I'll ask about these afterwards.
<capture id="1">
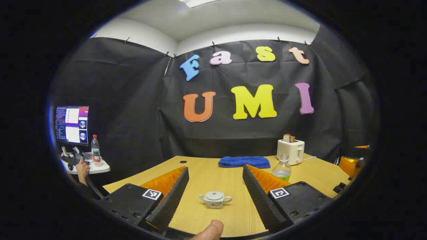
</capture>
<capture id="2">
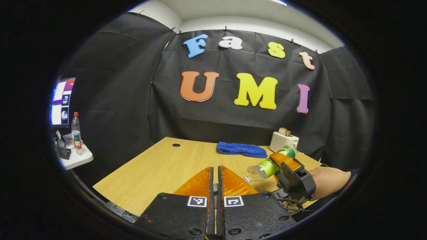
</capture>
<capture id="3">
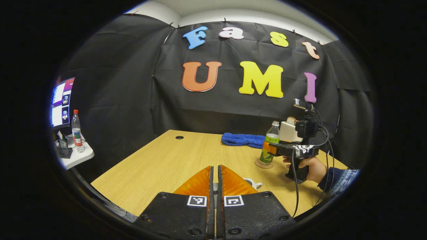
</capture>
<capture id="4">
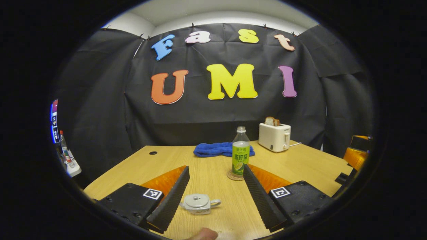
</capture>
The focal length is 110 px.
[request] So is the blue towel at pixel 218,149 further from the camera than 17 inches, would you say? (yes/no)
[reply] yes
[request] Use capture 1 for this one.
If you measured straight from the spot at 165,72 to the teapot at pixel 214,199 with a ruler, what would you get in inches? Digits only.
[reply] 54.9
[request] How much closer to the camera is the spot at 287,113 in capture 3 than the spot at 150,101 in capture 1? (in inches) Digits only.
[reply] 9.8
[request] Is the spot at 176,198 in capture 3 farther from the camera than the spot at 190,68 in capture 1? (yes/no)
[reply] no
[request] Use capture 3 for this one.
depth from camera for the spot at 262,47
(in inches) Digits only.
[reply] 25.8
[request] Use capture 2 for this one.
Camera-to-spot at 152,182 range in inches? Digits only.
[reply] 10.5
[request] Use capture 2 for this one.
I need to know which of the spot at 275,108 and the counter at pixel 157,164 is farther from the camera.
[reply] spot at 275,108
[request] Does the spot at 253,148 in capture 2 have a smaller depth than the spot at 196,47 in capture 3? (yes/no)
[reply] yes
